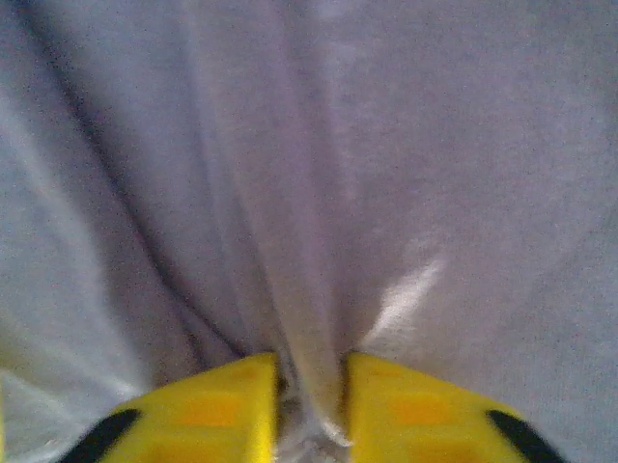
[request] Range to the surface at 105,354 (mm)?
[reply] 87 mm.
[request] Give the depth of the surface at 383,164 relative to the camera. I need it in mm.
[reply] 73 mm.
[request] How far is the surface at 69,192 from where the picture was taken (mm)?
[reply] 70 mm.
[request] the depth at the surface at 121,247 (mm)?
[reply] 77 mm.
[request] The surface at 38,437 vs the surface at 319,98: is the first one farther from the camera?
[reply] Yes.
[request] For this image, is the surface at 193,306 less than 30 mm away from the camera?
[reply] No.
